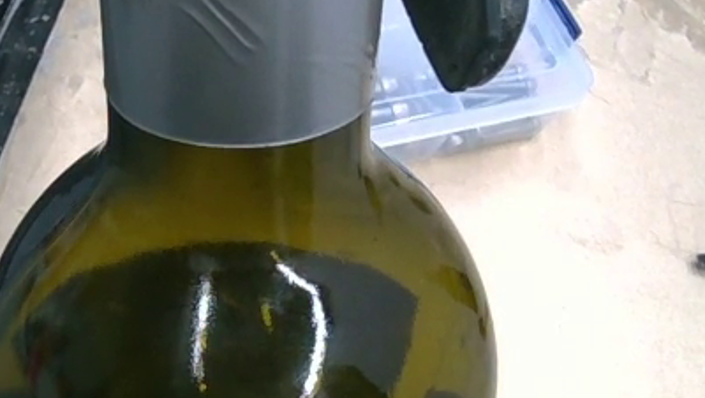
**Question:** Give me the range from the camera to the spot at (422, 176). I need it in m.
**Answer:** ~0.353 metres.

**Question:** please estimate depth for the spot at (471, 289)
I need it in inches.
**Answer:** ~4.0 inches.

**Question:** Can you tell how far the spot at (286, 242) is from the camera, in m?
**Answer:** ~0.083 metres.

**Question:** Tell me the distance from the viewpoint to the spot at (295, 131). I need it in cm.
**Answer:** ~7.7 centimetres.

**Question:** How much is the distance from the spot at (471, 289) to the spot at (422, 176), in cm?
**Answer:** ~25.2 centimetres.

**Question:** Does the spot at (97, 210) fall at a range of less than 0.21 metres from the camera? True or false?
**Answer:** True.

